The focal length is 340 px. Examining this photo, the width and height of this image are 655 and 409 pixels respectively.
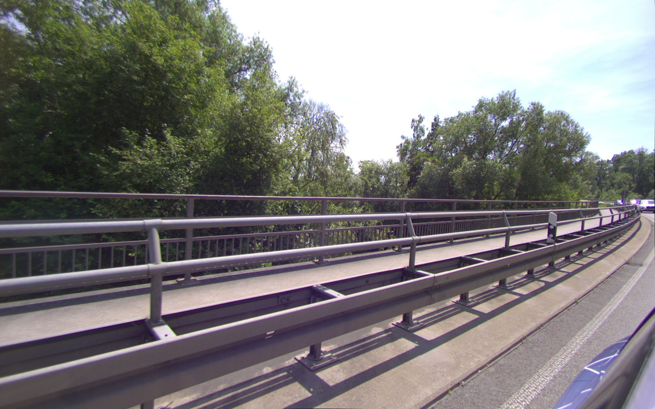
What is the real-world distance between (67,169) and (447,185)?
34799mm

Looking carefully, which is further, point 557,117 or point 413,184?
point 413,184

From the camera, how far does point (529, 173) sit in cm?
3344

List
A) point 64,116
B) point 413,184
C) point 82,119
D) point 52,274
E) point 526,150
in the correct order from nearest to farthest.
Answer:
point 52,274
point 82,119
point 64,116
point 526,150
point 413,184

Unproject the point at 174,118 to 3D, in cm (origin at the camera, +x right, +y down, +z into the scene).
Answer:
(-452, -241, 1027)

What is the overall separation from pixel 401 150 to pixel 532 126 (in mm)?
18129

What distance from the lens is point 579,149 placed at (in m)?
35.5

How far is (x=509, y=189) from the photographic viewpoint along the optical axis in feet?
124

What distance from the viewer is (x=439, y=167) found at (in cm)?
3941

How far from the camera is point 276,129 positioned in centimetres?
1090

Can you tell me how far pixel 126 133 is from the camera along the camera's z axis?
825cm

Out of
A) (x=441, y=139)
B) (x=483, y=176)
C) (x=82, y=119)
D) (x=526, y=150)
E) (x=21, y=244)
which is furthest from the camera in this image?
(x=441, y=139)

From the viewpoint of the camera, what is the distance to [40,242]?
25.9 feet

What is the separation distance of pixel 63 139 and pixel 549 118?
1505 inches

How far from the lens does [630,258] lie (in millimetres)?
8814

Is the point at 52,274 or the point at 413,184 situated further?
the point at 413,184

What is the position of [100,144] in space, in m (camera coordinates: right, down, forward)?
(-6.30, -1.53, 9.59)

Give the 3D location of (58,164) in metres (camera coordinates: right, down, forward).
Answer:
(-8.11, -1.08, 10.40)

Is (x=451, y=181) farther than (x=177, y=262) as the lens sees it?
Yes

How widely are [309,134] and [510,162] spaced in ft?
102

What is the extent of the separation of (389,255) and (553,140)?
77.9 ft

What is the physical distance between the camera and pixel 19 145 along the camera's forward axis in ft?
28.3

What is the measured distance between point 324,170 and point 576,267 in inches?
367
